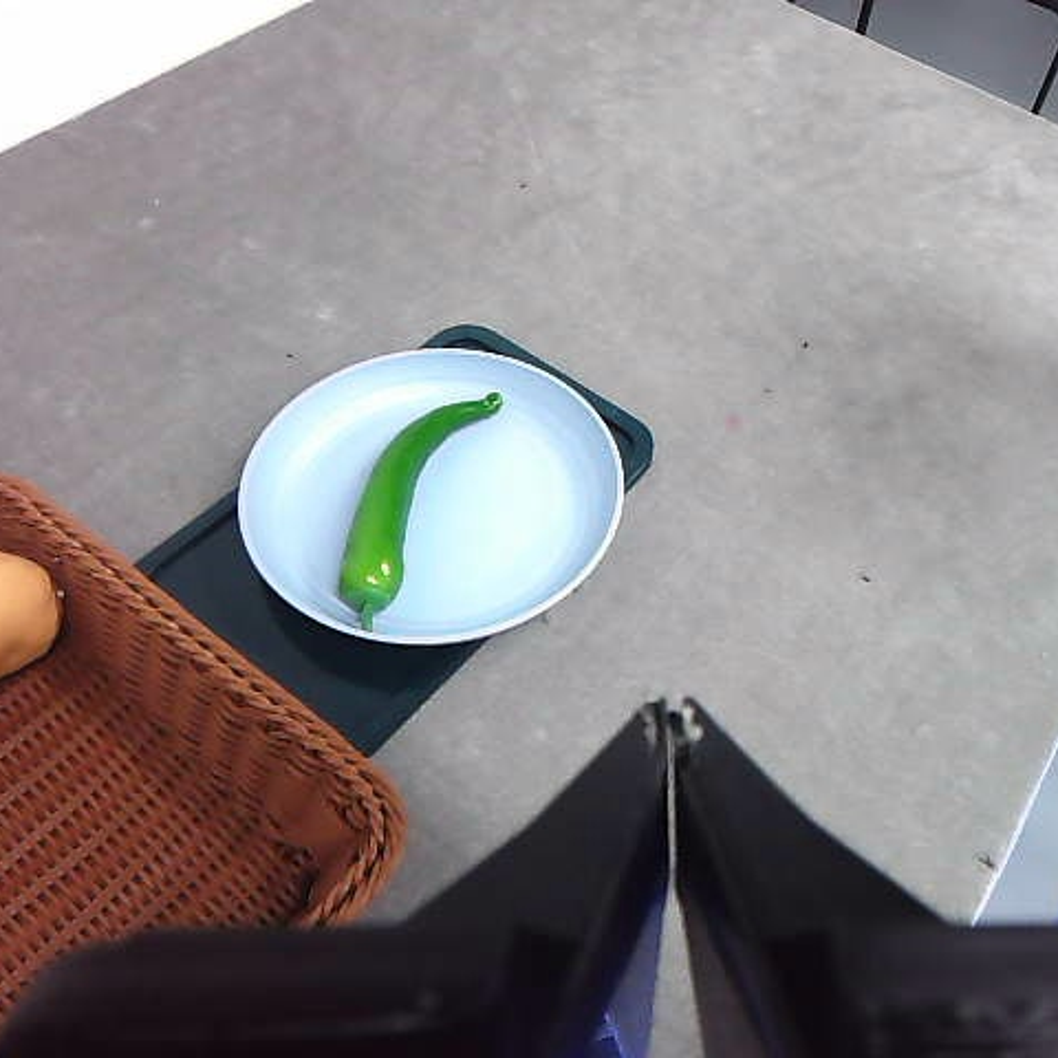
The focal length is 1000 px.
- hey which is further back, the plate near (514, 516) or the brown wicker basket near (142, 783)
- the plate
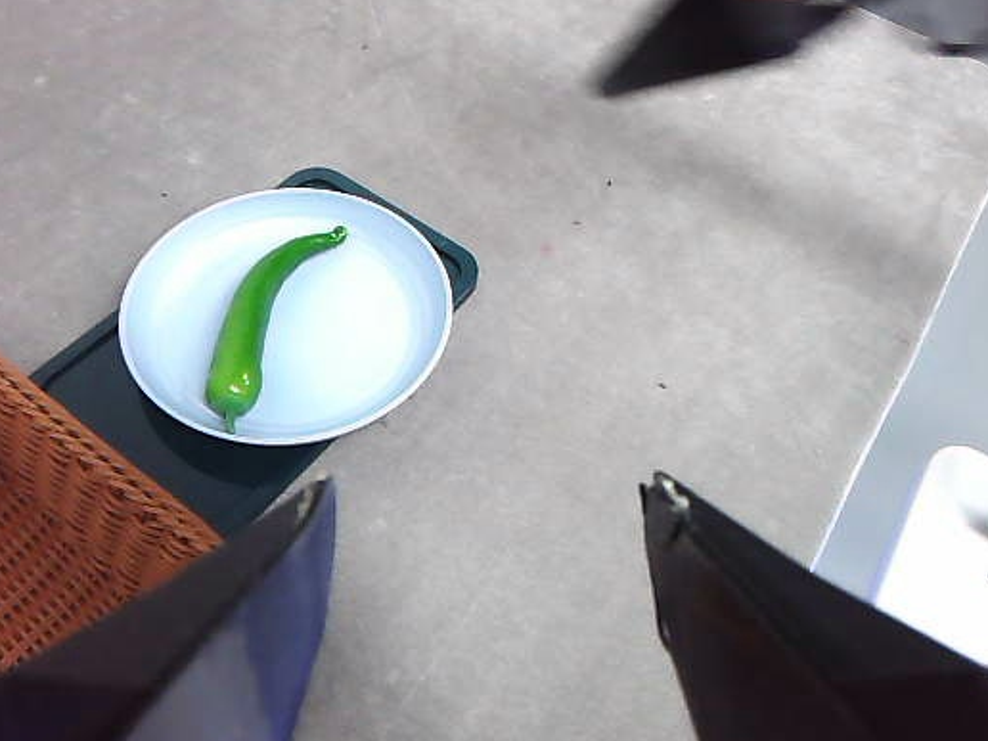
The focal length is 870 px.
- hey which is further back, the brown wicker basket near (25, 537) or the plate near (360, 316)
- the plate
